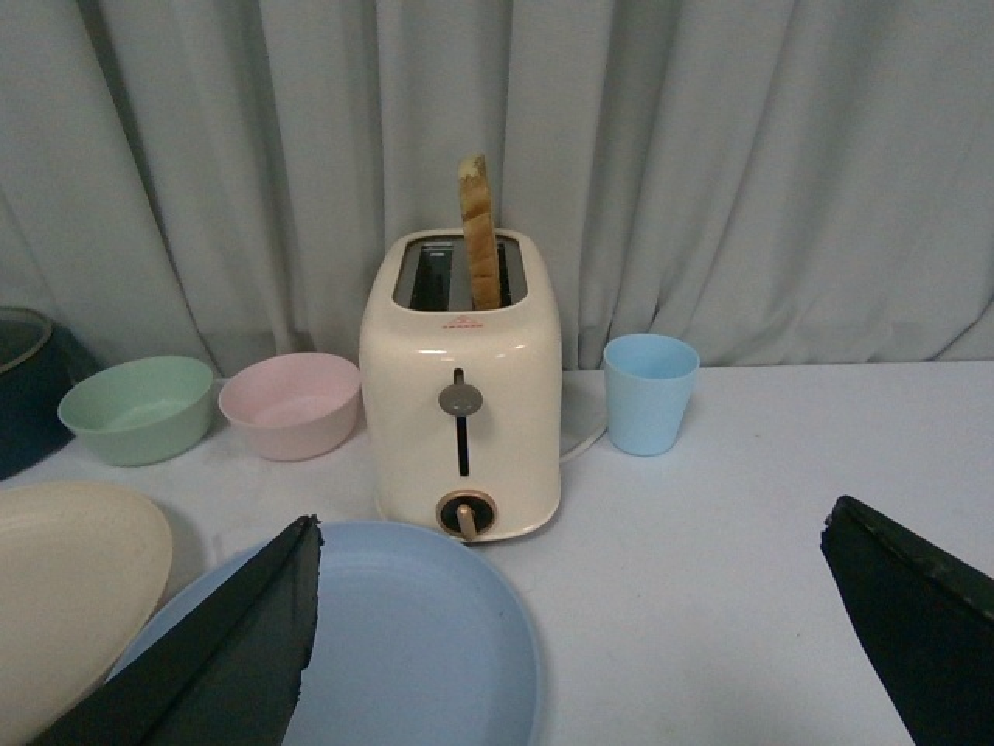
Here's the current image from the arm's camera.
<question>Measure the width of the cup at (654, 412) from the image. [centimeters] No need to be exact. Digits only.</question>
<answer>7</answer>
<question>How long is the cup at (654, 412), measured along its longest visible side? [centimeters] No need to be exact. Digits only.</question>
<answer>10</answer>
